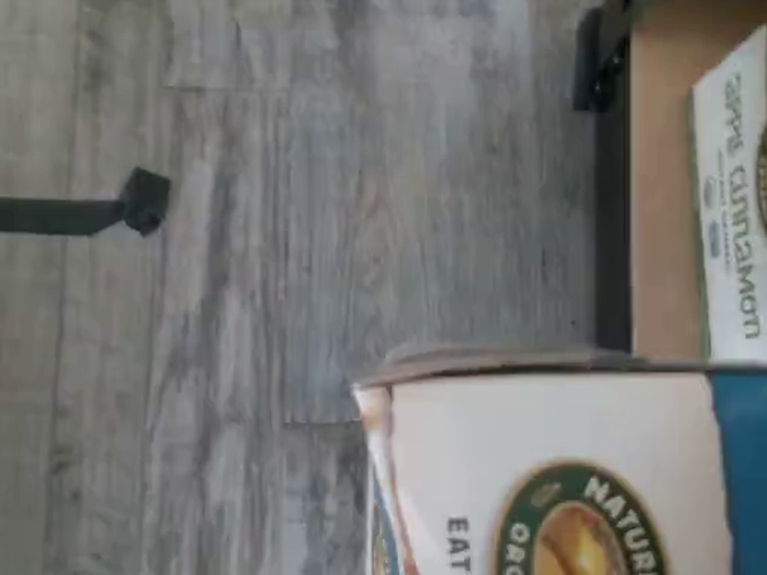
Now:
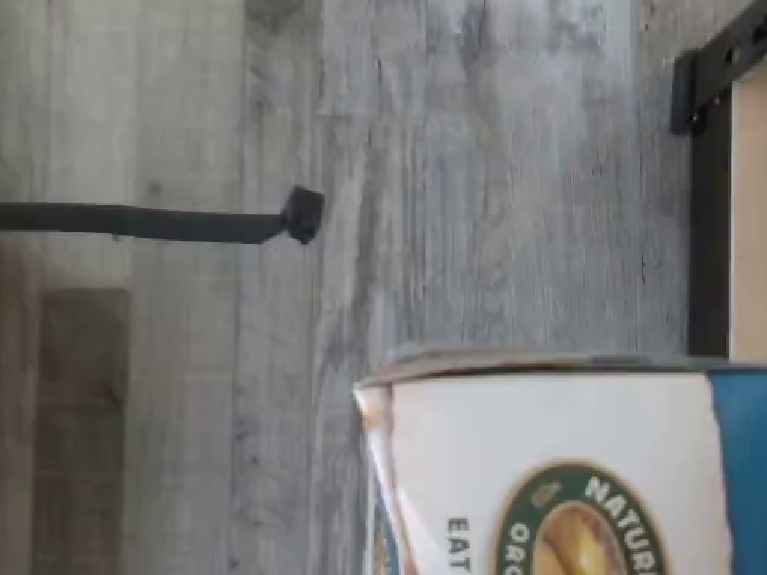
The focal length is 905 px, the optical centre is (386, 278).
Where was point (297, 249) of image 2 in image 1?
[136, 242]
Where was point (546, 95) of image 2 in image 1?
[431, 65]
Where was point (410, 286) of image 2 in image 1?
[270, 286]
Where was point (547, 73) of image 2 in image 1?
[433, 40]
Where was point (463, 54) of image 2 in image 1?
[335, 19]
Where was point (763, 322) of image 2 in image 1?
[671, 317]
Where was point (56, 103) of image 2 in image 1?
out of view
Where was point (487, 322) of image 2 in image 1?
[361, 328]
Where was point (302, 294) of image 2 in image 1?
[140, 295]
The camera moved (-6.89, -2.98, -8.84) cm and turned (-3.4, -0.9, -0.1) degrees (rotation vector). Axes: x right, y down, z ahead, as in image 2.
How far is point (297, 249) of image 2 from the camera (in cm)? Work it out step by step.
Match in image 1: (136, 242)
Lens distortion: small
Without the rotation = (136, 242) rotated by (3.4, 0.9, 0.1) degrees = (150, 188)
Shift in x = 150 − 297 = -147 px
Pixels from centre = 150 − 386 = -236 px
Depth = (focal length × move right − pixels from centre × move ahead) ÷ shift = (905 × (-6.89) − (-236) × (-8.84)) ÷ (-147) = (-6235.45 − 2086.24) ÷ (-147) = -8321.69 ÷ (-147) = 56.6 cm
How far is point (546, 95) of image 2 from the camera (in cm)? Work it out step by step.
Match in image 1: (431, 65)
Lens distortion: small
Without the rotation = (431, 65) rotated by (3.4, 0.9, 0.1) degrees = (447, 7)
Shift in x = 447 − 546 = -99 px
Pixels from centre = 447 − 386 = 61 px
Depth = (focal length × move right − pixels from centre × move ahead) ÷ shift = (905 × (-6.89) − 61 × (-8.84)) ÷ (-99) = (-6235.45 − (-539.24)) ÷ (-99) = -5696.21 ÷ (-99) = 57.5 cm
